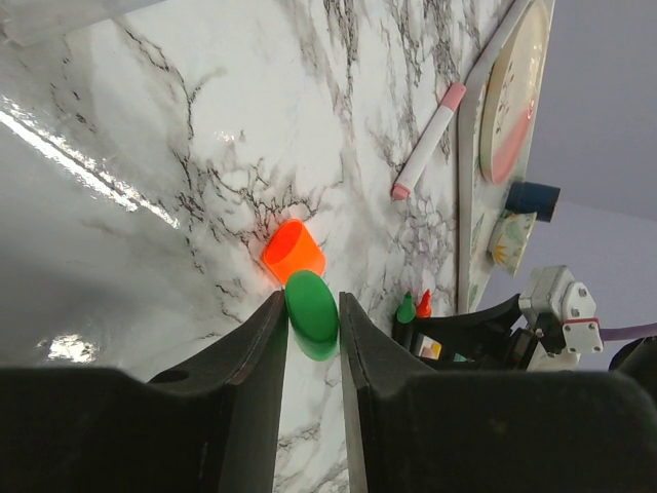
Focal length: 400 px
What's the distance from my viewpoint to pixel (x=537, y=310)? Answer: about 27.4 centimetres
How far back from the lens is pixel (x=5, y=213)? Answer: about 9.7 centimetres
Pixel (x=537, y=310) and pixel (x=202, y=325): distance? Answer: about 22.3 centimetres
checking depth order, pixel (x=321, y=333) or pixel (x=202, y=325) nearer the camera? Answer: pixel (x=321, y=333)
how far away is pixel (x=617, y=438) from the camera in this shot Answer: about 3.1 centimetres
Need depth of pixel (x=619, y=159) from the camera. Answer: about 75.4 centimetres
